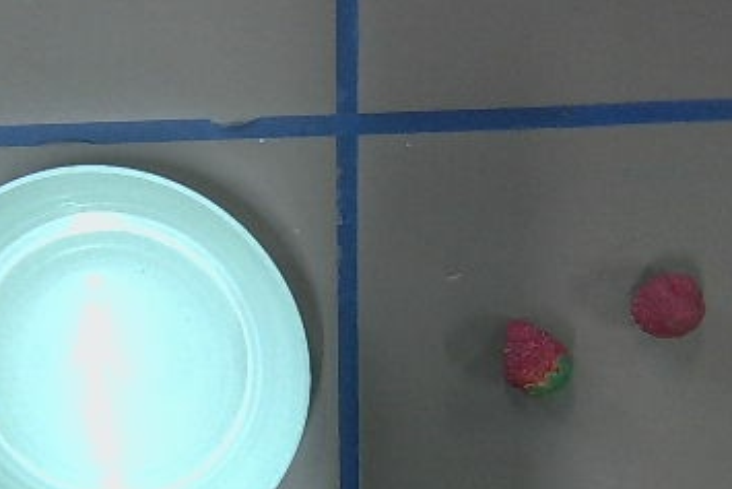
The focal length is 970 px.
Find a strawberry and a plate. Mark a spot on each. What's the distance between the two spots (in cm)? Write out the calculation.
Strawberry: pixel (539, 366), depth ≈ 44.6 cm
Plate: pixel (104, 378), depth ≈ 47.4 cm
Offset across the image ≈ 20.5 cm
Depth offset = 47.4 - 44.6 = 2.8 cm
Total distance = sqrt(offset across the image^2 + depth offset^2) = sqrt(20.5^2 + 2.8^2) = 20.7 cm
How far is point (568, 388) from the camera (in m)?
0.477
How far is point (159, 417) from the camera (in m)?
0.478
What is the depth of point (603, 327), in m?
0.469
